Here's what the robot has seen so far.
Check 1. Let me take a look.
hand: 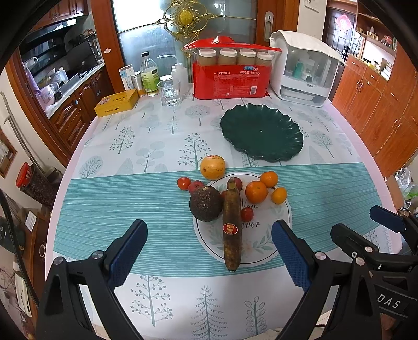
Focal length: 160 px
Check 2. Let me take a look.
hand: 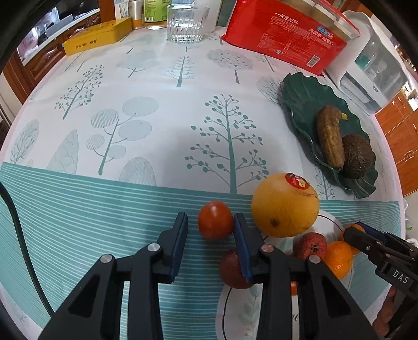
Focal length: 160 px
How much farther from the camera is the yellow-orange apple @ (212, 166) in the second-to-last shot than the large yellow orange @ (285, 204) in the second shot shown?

22.3 centimeters

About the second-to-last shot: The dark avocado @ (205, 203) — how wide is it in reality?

about 5.6 centimeters

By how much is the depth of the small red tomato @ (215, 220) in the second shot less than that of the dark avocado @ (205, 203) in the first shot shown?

15.2 centimeters

